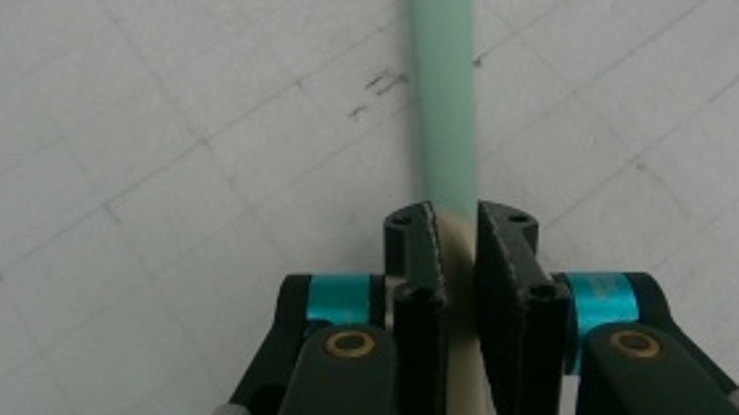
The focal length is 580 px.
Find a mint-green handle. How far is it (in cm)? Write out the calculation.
Location: (444, 62)
Edges: (410, 74), (473, 70)
Size in pixels = √((473 − 410)² + (74 − 70)²) = 63 px
Real size ≈ 1.4 cm
Depth = focal length × real size ÷ size in pixels = 580 × 1.4 ÷ 63 = 12.9 cm
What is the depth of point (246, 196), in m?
0.119
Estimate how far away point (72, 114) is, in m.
0.125
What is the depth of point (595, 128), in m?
0.124
